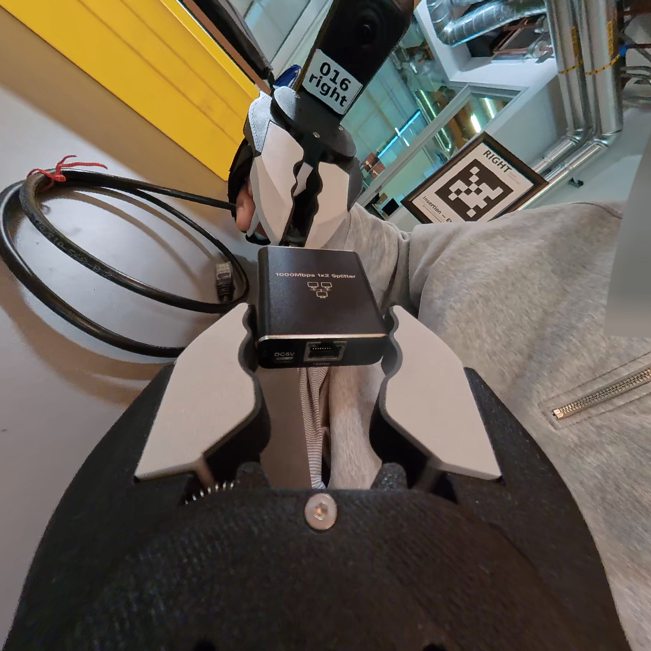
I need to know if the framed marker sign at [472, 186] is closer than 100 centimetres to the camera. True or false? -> true
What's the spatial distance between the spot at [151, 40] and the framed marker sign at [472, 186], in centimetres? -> 81.5
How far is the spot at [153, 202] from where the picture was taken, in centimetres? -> 22.3
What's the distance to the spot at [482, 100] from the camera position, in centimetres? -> 337.5
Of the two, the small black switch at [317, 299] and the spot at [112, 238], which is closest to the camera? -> small black switch at [317, 299]
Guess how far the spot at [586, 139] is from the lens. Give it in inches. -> 94.0
